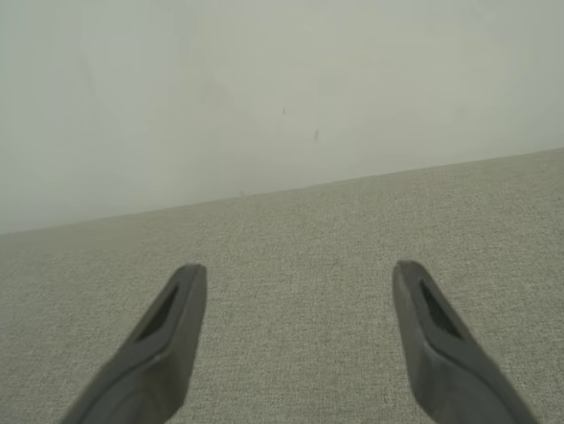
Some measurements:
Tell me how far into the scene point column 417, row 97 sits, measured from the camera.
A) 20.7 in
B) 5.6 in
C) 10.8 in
A
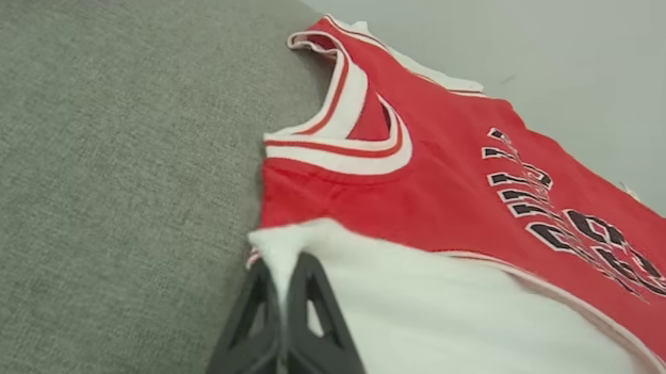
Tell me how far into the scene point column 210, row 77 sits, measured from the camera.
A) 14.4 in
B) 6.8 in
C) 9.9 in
C
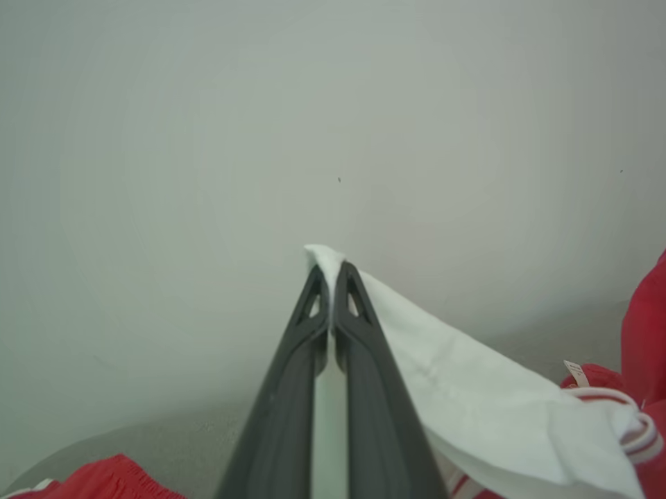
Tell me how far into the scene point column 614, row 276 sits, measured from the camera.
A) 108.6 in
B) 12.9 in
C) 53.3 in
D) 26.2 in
D
